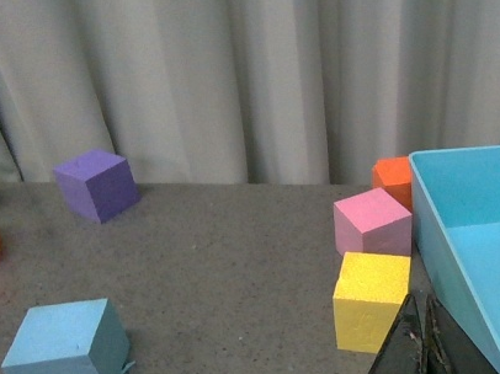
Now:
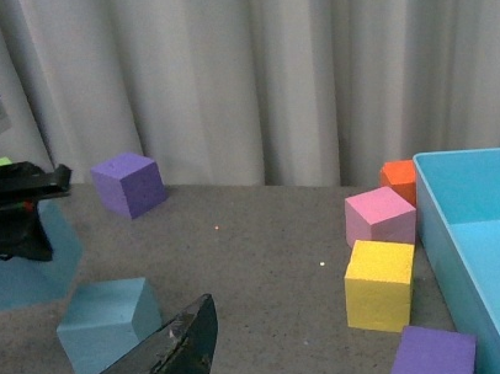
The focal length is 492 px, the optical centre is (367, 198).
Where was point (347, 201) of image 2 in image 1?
[336, 205]
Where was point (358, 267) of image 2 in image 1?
[349, 285]
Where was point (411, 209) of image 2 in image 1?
[407, 215]
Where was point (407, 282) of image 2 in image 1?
[402, 302]
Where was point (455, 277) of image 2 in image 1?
[456, 295]
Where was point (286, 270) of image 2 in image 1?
[269, 281]
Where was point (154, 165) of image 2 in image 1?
[125, 164]
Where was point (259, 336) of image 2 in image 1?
[238, 361]
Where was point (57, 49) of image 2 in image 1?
[10, 37]
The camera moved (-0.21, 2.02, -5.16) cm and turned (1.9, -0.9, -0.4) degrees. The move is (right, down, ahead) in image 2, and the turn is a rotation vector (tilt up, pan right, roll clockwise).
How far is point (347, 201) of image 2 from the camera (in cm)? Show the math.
In image 1: (336, 205)
Lens distortion: small
With the camera's turn undone = (336, 205) rotated by (-1.9, 0.9, 0.4) degrees = (344, 221)
Shift in y = 221 - 201 = 20 px
Pixels from centre = 221 - 198 = 23 px
Depth = (focal length * move down - pixels from centre * move ahead) / shift = (492 * 2.02 - 23 * (-5.16)) / 20 = (993.84 - (-118.68)) / 20 = 1112.52 / 20 = 55.6 cm
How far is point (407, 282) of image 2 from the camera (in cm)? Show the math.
In image 1: (402, 302)
Lens distortion: small
With the camera's turn undone = (402, 302) rotated by (-1.9, 0.9, 0.4) degrees = (409, 320)
Shift in y = 320 - 282 = 38 px
Pixels from centre = 320 - 198 = 122 px
Depth = (focal length * move down - pixels from centre * move ahead) / shift = (492 * 2.02 - 122 * (-5.16)) / 38 = (993.84 - (-629.52)) / 38 = 1623.36 / 38 = 42.7 cm
